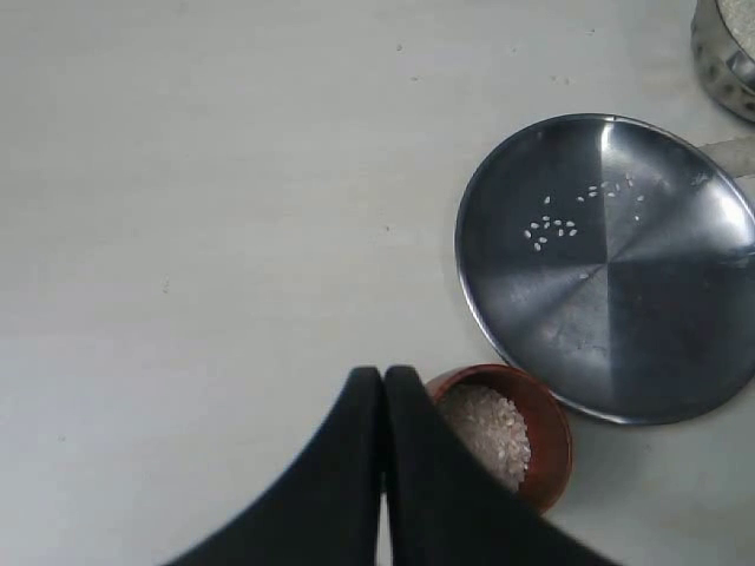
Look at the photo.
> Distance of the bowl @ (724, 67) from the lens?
Around 38.4cm.
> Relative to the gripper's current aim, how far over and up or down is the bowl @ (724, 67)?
Right 22.7cm; up 5.3cm.
